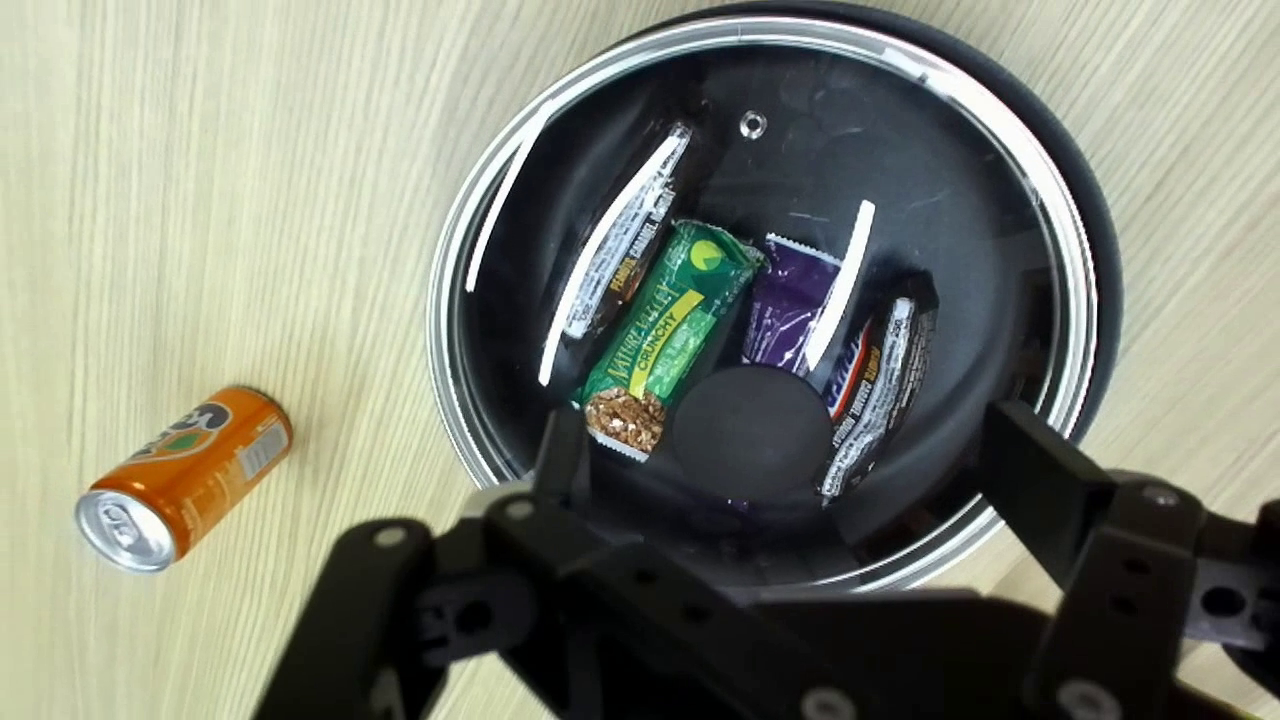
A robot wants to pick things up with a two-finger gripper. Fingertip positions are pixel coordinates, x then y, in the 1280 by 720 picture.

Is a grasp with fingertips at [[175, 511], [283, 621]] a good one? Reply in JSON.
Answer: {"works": false, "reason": "finger_hits_object"}

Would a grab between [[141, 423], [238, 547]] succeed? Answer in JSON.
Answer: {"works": true}

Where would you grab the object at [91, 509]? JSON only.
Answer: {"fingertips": [[111, 445], [225, 542]]}

